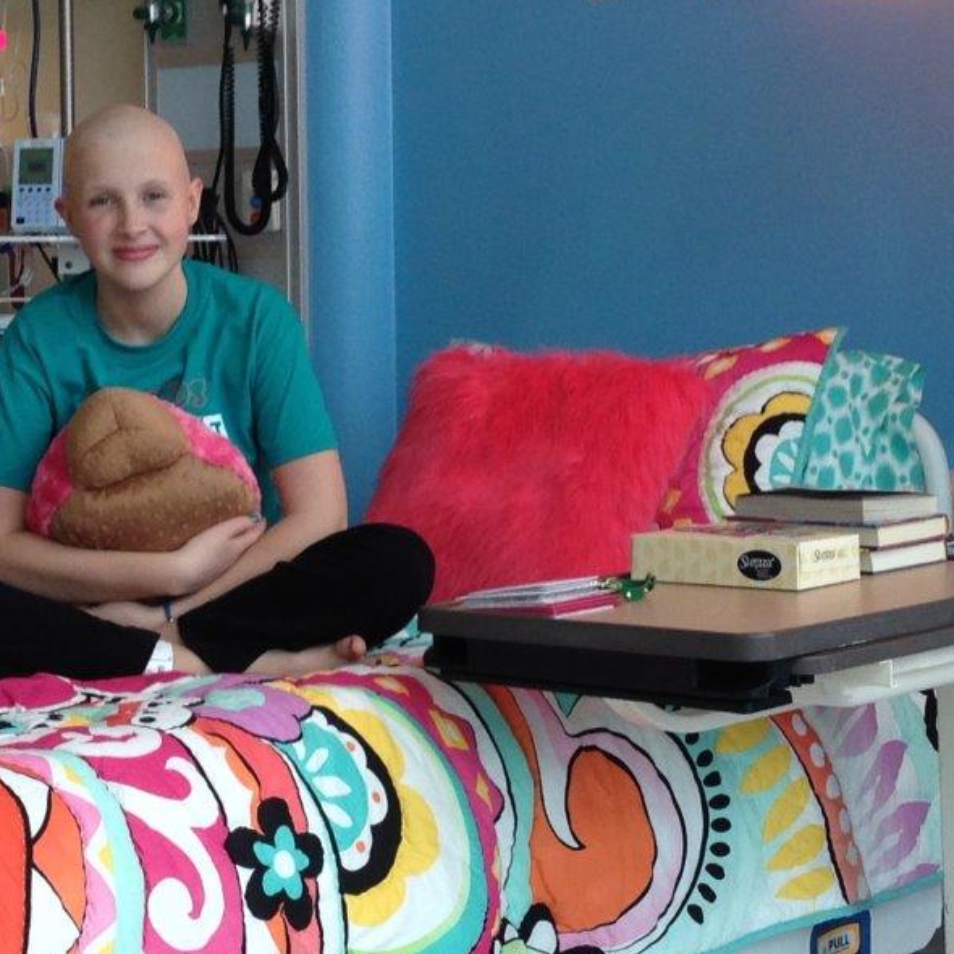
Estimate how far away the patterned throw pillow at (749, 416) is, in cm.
276.0
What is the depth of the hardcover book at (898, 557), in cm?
214.9
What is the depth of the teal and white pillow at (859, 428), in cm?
279.3
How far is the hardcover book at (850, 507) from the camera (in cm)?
219.9
